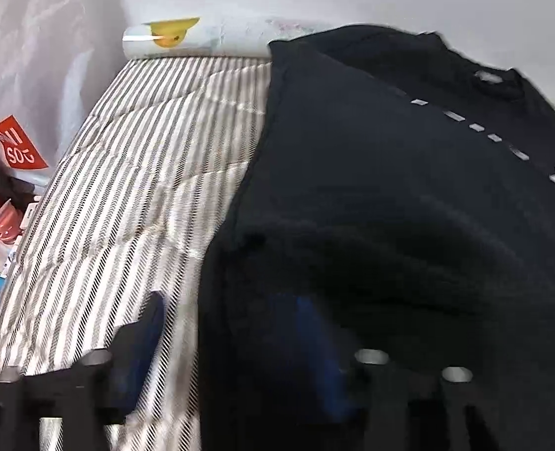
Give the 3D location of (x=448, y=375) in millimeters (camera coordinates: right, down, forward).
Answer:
(50, 42, 70)

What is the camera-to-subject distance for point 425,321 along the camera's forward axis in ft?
0.446

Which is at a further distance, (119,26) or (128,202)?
(119,26)

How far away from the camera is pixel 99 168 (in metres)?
0.184

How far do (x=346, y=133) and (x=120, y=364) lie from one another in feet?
0.625

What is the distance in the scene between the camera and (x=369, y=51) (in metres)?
0.276

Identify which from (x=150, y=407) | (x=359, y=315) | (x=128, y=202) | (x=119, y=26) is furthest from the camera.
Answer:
(x=119, y=26)

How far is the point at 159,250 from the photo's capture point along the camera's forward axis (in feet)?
0.506

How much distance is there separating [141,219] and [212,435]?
0.123 meters

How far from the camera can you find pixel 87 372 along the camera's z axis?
63 millimetres

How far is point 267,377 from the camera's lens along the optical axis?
0.392 feet

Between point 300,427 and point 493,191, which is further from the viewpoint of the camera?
point 493,191

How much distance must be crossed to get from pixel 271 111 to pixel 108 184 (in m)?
0.127

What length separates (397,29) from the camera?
0.921ft

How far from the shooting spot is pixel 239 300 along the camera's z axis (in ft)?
0.445

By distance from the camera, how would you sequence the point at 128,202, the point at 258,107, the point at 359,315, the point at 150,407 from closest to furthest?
the point at 150,407
the point at 359,315
the point at 128,202
the point at 258,107

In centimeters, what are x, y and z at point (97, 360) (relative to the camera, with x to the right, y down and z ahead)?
(-4.9, 3.9, 6.9)

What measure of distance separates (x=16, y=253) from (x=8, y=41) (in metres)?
0.234

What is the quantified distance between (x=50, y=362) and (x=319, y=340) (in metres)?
0.129

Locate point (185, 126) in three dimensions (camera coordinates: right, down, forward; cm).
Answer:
(-6.9, -7.6, 21.6)

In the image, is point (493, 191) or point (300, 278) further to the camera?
point (493, 191)

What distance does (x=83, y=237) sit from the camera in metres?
0.152
